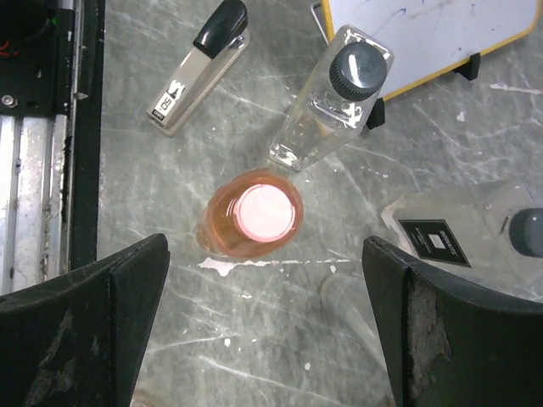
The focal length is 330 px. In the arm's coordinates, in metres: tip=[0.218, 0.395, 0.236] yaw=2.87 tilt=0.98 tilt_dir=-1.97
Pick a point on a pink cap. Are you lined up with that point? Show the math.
Pink cap: pixel (265, 212)
Where the gripper would land if it went straight down: (264, 237)
Gap right in the picture ≈ 0.000 m
Gap up in the picture ≈ 0.014 m
Picture right, in the arm's axes = (cos(yaw), sin(yaw)) = (cos(2.87), sin(2.87)) = (-0.963, 0.268)
Picture up, in the arm's axes = (-sin(yaw), cos(yaw)) = (-0.268, -0.963)
Move = gap right × picture right + gap up × picture up = 0.000 × (-0.963, 0.268) + 0.014 × (-0.268, -0.963) = (-0.004, -0.013) m
New position = tip + move = (0.218, 0.395) + (-0.004, -0.013) = (0.214, 0.382) m
Length of the move = √((-0.004)² + (-0.013)²) = 0.014 m
Lined up (within 0.02 m)? 0.014 < 0.02, so yes
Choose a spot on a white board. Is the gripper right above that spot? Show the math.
White board: pixel (433, 36)
Where the gripper would land if it went straight down: (264, 237)
Gap right in the picture ≈ 0.211 m
Gap up in the picture ≈ 0.221 m
Picture right, in the arm's axes = (cos(yaw), sin(yaw)) = (cos(2.87), sin(2.87)) = (-0.963, 0.268)
Picture up, in the arm's axes = (-sin(yaw), cos(yaw)) = (-0.268, -0.963)
Move = gap right × picture right + gap up × picture up = 0.211 × (-0.963, 0.268) + 0.221 × (-0.268, -0.963) = (-0.262, -0.156) m
New position = tip + move = (0.218, 0.395) + (-0.262, -0.156) = (-0.044, 0.239) m
Length of the move = √((-0.262)² + (-0.156)²) = 0.305 m
Lined up (within 0.02 m)? 0.305 ≥ 0.02, so no
